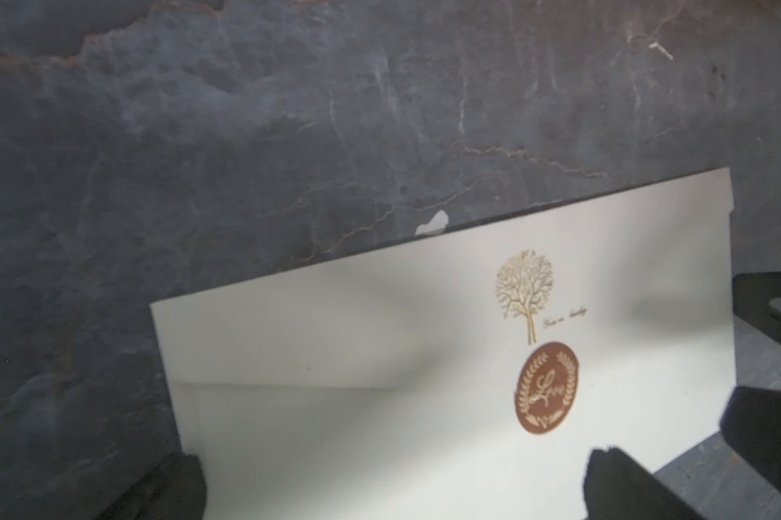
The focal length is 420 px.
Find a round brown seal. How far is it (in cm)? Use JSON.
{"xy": [548, 378], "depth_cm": 14.0}
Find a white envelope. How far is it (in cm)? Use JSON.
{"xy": [344, 370], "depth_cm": 10.8}
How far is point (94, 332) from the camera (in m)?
0.084
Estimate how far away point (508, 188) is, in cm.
12.6
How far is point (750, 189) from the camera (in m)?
0.183
